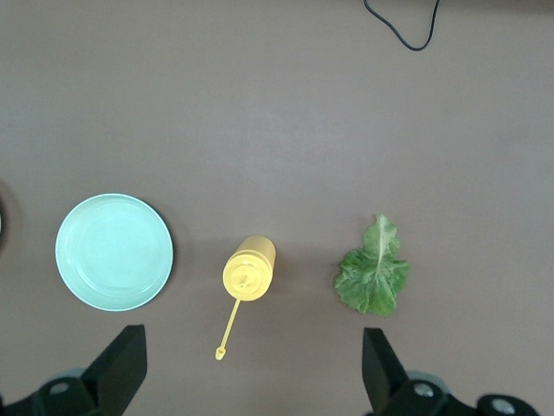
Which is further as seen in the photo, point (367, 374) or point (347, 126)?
point (347, 126)

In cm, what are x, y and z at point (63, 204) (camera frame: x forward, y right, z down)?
(64.3, -37.2, -0.6)

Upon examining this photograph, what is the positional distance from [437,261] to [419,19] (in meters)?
0.41

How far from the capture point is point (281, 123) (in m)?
0.62

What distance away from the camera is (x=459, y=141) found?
609 mm

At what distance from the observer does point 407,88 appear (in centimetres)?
60.7

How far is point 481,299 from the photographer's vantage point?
0.62m

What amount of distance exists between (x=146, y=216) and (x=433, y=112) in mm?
514

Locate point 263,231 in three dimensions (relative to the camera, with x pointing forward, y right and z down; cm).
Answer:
(63.1, -2.3, 3.9)

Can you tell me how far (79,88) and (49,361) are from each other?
484 millimetres

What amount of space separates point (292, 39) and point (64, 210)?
1.605 ft

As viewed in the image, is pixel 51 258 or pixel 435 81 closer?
pixel 435 81

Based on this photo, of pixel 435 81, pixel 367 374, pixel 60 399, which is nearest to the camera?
pixel 60 399

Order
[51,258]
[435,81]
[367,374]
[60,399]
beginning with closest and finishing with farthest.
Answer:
[60,399]
[367,374]
[435,81]
[51,258]

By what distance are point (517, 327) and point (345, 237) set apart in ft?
1.10

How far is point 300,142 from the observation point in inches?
24.41

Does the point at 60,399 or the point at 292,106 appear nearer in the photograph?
the point at 60,399

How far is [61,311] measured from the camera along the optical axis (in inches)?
25.79

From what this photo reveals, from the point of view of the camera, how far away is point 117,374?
0.12 meters

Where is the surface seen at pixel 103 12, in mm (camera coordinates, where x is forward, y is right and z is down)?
(621, -295, -332)

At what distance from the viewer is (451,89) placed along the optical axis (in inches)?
23.79

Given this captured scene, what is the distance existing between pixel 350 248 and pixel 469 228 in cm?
20.4

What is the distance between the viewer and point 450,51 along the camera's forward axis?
0.60 meters
